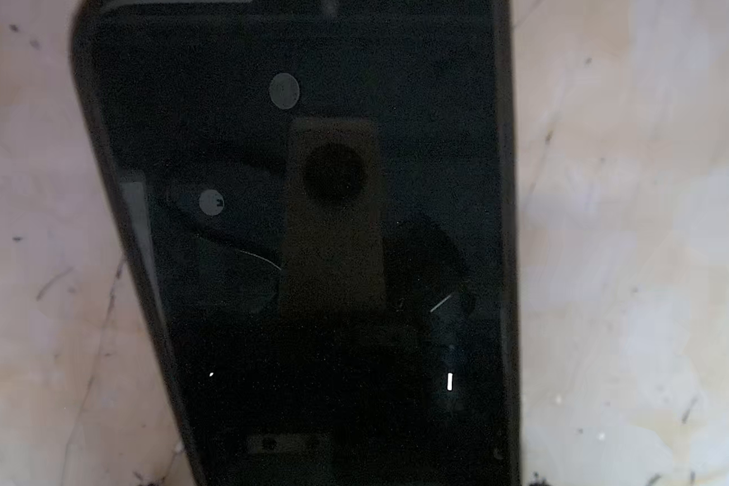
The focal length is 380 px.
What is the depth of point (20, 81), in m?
0.074
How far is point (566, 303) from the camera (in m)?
0.089
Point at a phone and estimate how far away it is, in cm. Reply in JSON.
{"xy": [297, 97], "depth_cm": 7.2}
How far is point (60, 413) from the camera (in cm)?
9.2
